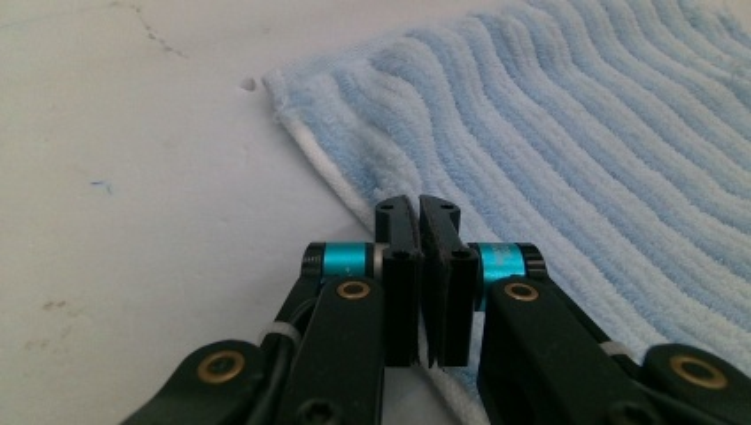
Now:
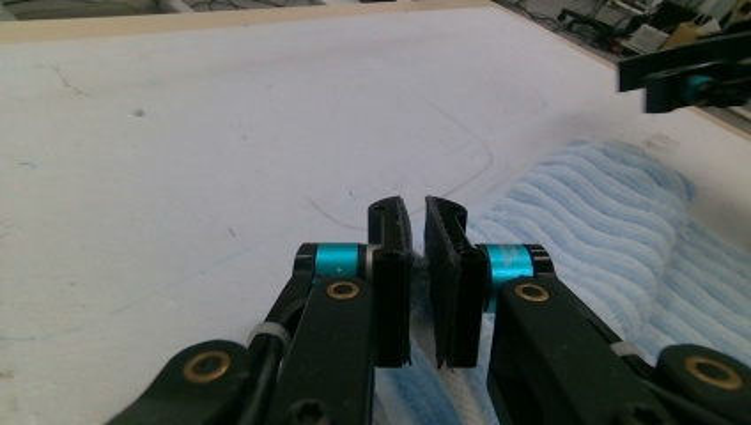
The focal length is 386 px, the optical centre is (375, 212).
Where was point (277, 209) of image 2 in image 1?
hidden
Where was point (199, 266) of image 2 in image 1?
hidden
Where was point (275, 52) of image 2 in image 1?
out of view
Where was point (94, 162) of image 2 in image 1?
[193, 179]
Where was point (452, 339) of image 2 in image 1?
on the gripper
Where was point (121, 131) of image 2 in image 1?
[227, 120]
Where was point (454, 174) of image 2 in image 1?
[731, 203]
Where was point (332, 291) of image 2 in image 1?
on the gripper
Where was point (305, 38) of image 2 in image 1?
out of view
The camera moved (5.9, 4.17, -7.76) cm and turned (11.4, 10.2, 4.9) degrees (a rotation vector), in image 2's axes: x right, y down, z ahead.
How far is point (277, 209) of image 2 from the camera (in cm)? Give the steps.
Match in image 1: hidden, so can't triangulate
Estimated depth ≈ 18.9 cm
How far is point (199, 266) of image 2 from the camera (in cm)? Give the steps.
Match in image 1: hidden, so can't triangulate
Estimated depth ≈ 15.7 cm
